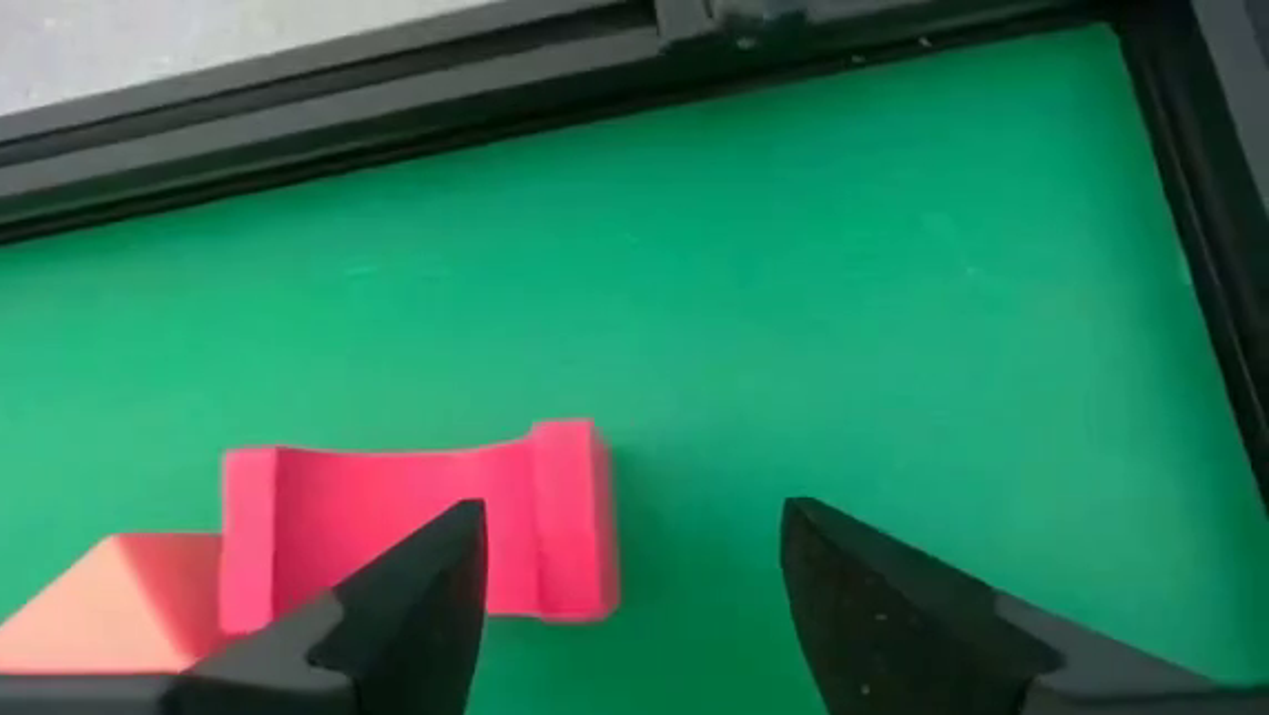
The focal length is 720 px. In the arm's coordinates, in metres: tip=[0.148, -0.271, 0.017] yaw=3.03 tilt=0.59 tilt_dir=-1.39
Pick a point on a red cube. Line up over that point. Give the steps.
Red cube: at (105, 605)
Spot straight below the gripper: (643, 531)
Gap right in the image ≈ -0.083 m
Gap up in the image ≈ -0.011 m
Image right, in the arm's axes = (cos(yaw), sin(yaw)) = (cos(3.03), sin(3.03)) = (-0.994, 0.111)
Image up, in the arm's axes = (-sin(yaw), cos(yaw)) = (-0.111, -0.994)
Move = gap right × image right + gap up × image up = -0.083 × (-0.994, 0.111) + (-0.011) × (-0.111, -0.994) = (0.084, 0.002) m
Goal = tip + move = (0.148, -0.271) + (0.084, 0.002) = (0.232, -0.269) m
Distance to move = √(0.084² + 0.002²) = 0.084 m
Lined up already (within 0.02 m)? 0.084 ≥ 0.02, so no
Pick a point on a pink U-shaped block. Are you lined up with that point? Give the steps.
Pink U-shaped block: at (393, 491)
Spot straight below the gripper: (643, 531)
Gap right in the image ≈ -0.041 m
Gap up in the image ≈ 0.006 m
Image right, in the arm's axes = (cos(yaw), sin(yaw)) = (cos(3.03), sin(3.03)) = (-0.994, 0.111)
Image up, in the arm's axes = (-sin(yaw), cos(yaw)) = (-0.111, -0.994)
Move = gap right × image right + gap up × image up = -0.041 × (-0.994, 0.111) + 0.006 × (-0.111, -0.994) = (0.040, -0.011) m
Goal = tip + move = (0.148, -0.271) + (0.040, -0.011) = (0.188, -0.282) m
Distance to move = √(0.040² + (-0.011)²) = 0.041 m
Lined up (within 0.02 m)? 0.041 ≥ 0.02, so no
